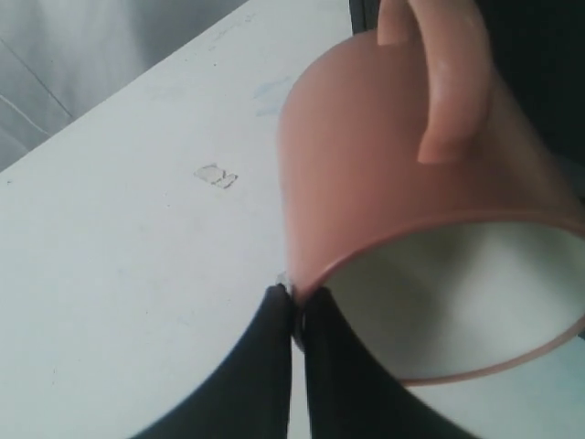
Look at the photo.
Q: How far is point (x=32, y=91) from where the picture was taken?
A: Point (x=32, y=91) appears at a camera distance of 0.626 m.
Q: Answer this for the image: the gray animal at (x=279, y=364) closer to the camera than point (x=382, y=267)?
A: The camera can't see the gray animal from here.
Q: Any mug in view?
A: Yep.
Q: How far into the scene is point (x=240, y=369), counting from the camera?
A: The distance from the camera to point (x=240, y=369) is 0.077 m.
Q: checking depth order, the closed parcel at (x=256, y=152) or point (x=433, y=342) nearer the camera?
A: I can't tell, because I don't see any closed parcel.
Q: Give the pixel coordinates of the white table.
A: (x=119, y=273)
